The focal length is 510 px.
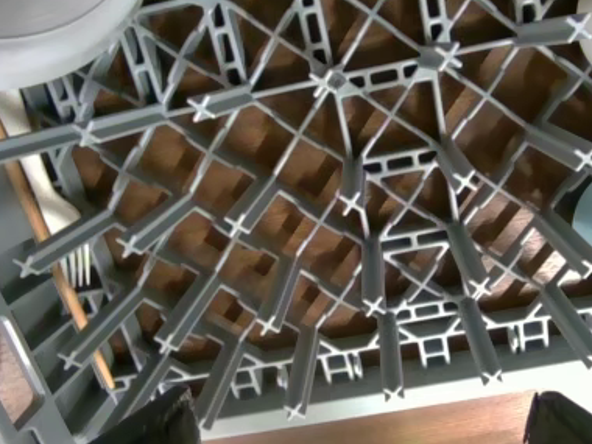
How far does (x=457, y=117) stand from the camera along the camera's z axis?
0.29m

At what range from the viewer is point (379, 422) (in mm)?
377

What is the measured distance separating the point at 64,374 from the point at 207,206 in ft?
0.46

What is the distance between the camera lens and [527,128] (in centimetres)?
27.6

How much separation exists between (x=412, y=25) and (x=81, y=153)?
215 millimetres

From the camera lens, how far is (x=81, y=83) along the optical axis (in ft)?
1.02

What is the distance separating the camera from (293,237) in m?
0.33

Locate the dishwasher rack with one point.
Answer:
(338, 186)

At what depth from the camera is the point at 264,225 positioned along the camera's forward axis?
0.33m

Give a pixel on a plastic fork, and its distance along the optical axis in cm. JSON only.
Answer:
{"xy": [56, 214], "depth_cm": 33.7}

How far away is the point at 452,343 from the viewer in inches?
13.42

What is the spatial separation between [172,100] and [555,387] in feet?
1.07

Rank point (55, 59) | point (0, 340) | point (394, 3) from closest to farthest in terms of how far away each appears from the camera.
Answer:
1. point (55, 59)
2. point (394, 3)
3. point (0, 340)

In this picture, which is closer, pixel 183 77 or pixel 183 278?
pixel 183 77

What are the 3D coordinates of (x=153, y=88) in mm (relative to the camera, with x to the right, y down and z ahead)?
(-80, -76, 302)

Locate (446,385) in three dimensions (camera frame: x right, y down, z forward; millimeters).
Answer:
(100, 109, 324)

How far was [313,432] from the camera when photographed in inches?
15.25

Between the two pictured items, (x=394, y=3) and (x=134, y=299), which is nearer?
(x=394, y=3)

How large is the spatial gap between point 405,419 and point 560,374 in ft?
0.40
